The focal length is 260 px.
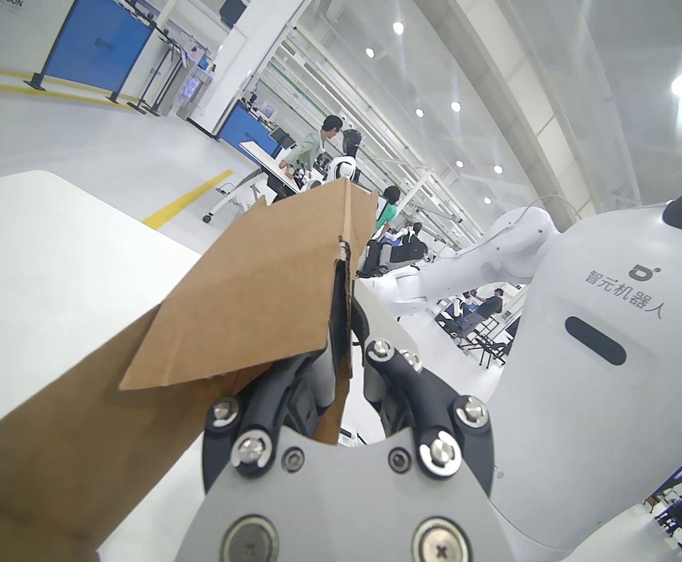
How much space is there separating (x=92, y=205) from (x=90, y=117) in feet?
9.852

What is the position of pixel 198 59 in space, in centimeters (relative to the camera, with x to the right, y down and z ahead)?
(-243.1, -358.9, 385.6)

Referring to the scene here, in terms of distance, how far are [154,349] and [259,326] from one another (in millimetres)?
38

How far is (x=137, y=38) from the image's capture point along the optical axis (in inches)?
101.07

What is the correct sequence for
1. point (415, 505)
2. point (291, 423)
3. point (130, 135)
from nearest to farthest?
point (415, 505) → point (291, 423) → point (130, 135)

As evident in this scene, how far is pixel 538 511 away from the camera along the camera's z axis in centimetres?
28.8

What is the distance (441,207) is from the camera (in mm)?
6276

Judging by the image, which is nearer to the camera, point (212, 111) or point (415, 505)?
point (415, 505)

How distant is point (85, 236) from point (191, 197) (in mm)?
2345

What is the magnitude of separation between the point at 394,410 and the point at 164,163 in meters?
3.448

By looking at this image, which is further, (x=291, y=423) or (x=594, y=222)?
(x=594, y=222)

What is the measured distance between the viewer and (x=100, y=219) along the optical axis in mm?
473

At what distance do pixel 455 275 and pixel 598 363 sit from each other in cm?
27.6

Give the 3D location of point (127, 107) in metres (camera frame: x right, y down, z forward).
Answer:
(-2.910, -2.281, 3.112)

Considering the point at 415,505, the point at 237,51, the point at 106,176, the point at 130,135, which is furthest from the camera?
the point at 237,51

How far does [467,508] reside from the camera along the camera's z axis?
0.162ft

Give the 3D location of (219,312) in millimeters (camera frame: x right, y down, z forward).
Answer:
(-47, 11, 92)

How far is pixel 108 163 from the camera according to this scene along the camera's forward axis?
1.890 metres

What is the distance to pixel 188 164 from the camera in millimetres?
3042

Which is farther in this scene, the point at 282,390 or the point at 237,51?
the point at 237,51

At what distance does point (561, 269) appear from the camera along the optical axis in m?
0.307

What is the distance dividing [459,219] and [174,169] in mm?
5795

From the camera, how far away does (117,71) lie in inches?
104.64
